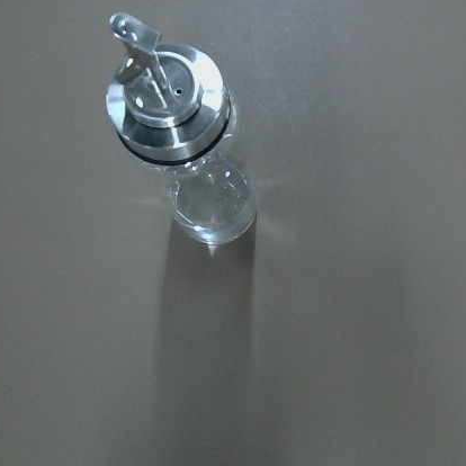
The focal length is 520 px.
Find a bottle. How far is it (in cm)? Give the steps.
Pixel: (169, 100)
Endpoints: (129, 149), (230, 98)
Apparent size = √((230 - 129)² + (149 - 98)²) = 113 px
Actual size ≈ 5.0 cm
Depth = focal length · actual size / apparent size = 520 · 5.0 / 113 = 23.0 cm
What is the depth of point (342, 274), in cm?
36.3
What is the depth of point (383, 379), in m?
0.343
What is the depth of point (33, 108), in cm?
40.6
